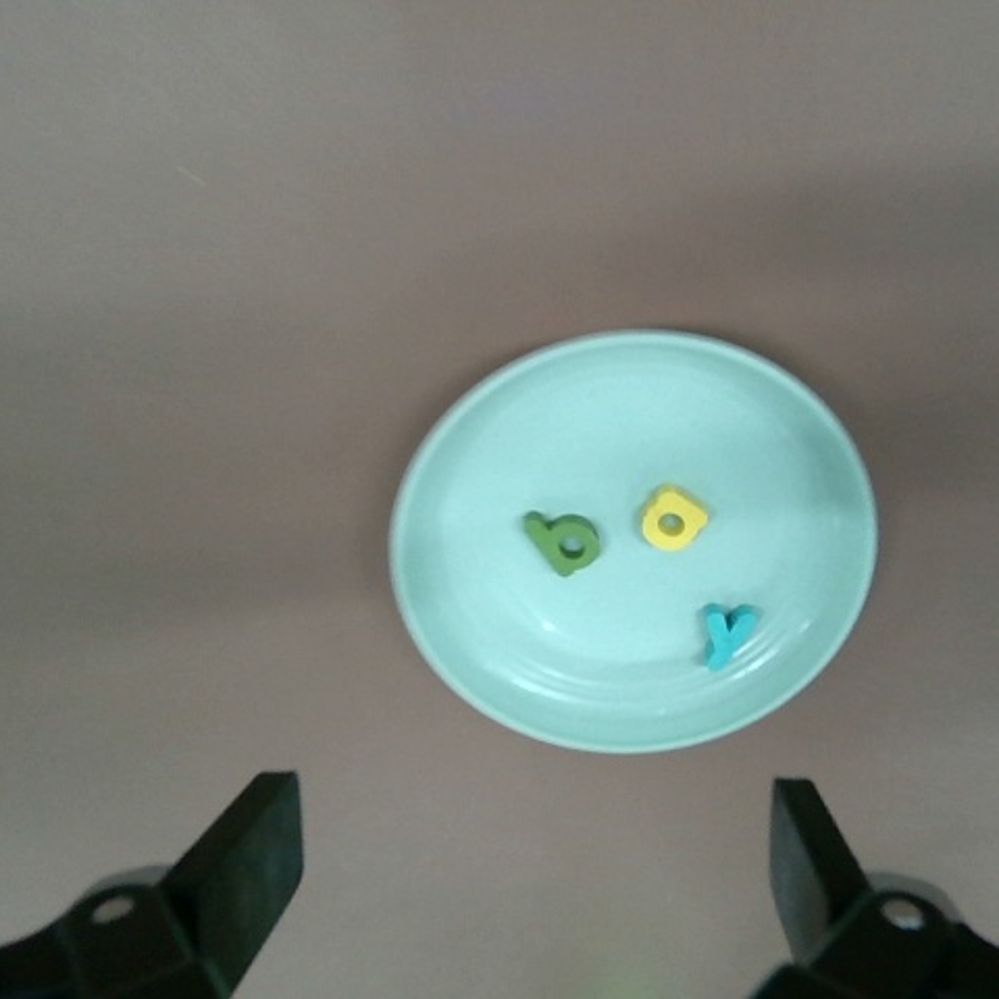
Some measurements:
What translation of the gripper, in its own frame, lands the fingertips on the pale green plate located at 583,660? 0.7 cm right, 3.9 cm down and 21.2 cm forward.
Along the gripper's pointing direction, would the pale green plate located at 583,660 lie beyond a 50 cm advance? No.
